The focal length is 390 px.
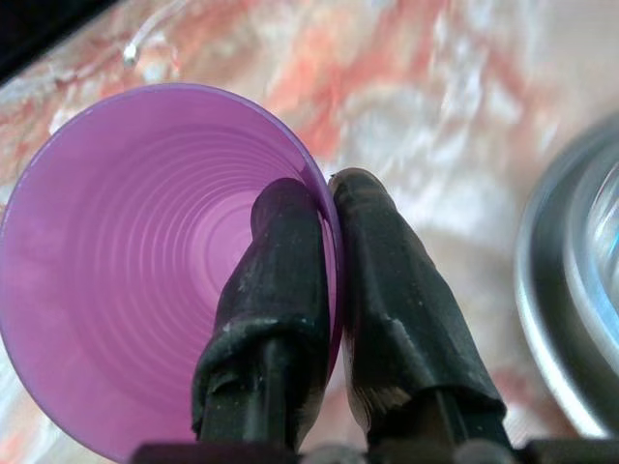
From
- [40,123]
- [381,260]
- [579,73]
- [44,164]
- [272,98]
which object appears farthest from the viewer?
[40,123]

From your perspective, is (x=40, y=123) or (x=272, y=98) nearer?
(x=272, y=98)

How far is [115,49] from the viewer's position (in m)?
0.508

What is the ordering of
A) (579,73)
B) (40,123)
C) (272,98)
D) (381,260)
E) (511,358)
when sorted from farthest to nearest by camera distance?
(40,123) > (272,98) > (579,73) > (511,358) > (381,260)

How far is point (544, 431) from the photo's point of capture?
0.472 ft

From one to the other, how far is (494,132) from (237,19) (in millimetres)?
335

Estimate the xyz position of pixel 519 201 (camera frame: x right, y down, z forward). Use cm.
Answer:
(11.2, -1.1, 20.2)

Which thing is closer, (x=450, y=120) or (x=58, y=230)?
(x=58, y=230)

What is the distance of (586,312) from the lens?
0.419 feet

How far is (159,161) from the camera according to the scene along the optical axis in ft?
0.407

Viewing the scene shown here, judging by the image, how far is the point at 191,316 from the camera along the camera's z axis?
13.7cm

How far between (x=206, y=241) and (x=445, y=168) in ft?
0.493

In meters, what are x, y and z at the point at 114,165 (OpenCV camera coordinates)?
(-0.057, -0.017, 0.116)

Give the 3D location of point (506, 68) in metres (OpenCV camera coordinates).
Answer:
(0.136, -0.105, 0.261)

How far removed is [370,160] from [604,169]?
12.7 centimetres

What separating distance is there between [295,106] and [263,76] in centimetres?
6.5

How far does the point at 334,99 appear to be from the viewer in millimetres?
302

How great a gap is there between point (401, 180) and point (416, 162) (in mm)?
15

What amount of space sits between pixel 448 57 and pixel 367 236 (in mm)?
269

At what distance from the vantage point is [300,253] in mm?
62

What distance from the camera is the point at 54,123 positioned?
0.440 m

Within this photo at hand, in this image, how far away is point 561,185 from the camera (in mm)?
168

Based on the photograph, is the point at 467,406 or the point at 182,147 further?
the point at 182,147
